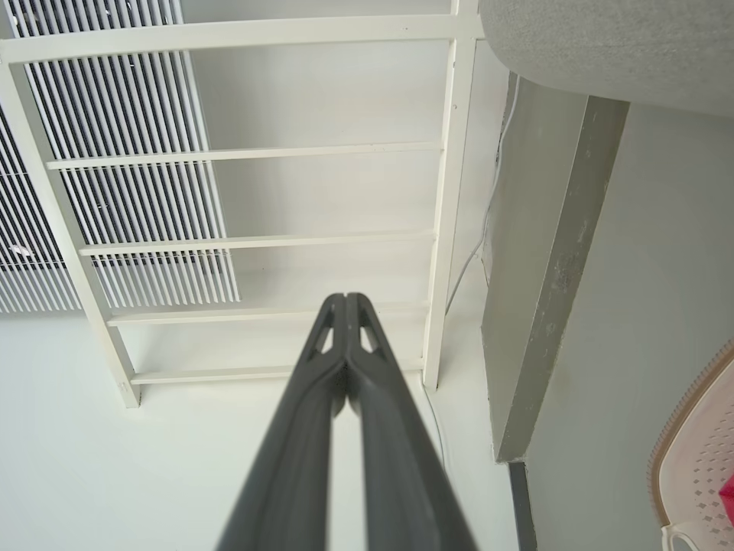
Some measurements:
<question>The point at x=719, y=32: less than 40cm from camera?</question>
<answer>Yes</answer>
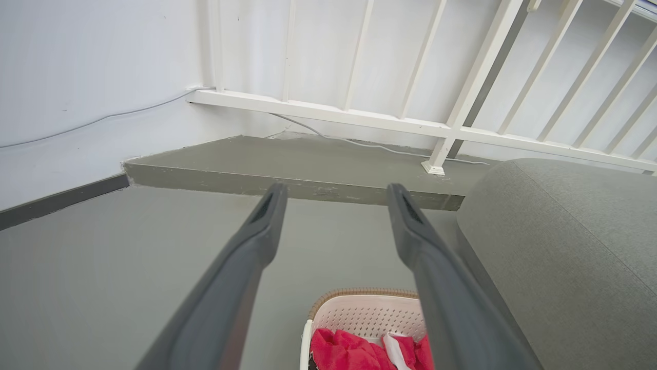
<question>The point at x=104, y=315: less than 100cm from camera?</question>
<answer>Yes</answer>
